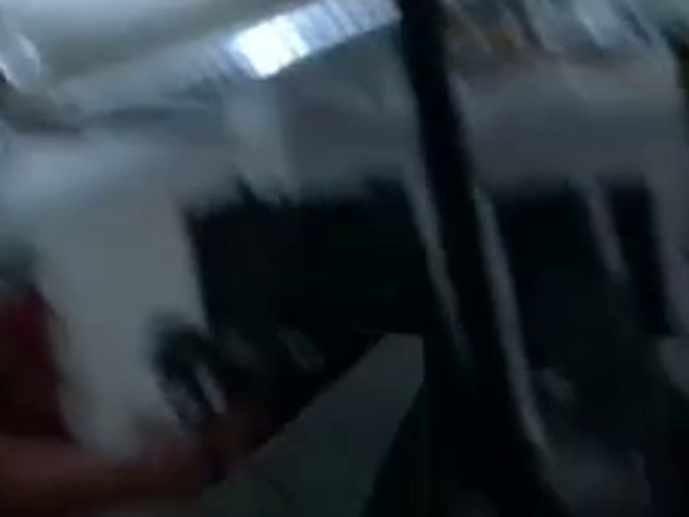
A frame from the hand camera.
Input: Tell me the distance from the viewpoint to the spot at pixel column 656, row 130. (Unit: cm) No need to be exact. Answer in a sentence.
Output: The spot at pixel column 656, row 130 lies at roughly 384 cm from the camera.
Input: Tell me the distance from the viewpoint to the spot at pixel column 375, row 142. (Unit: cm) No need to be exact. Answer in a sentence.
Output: The spot at pixel column 375, row 142 lies at roughly 390 cm from the camera.
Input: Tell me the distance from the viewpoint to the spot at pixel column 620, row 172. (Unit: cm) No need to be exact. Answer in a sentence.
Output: The spot at pixel column 620, row 172 lies at roughly 383 cm from the camera.
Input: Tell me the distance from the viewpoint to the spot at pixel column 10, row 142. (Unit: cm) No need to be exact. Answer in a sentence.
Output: The spot at pixel column 10, row 142 lies at roughly 385 cm from the camera.
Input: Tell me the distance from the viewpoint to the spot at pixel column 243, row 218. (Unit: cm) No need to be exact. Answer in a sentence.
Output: The spot at pixel column 243, row 218 lies at roughly 316 cm from the camera.
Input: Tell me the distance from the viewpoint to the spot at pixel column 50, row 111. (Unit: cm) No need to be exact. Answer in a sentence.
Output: The spot at pixel column 50, row 111 lies at roughly 379 cm from the camera.
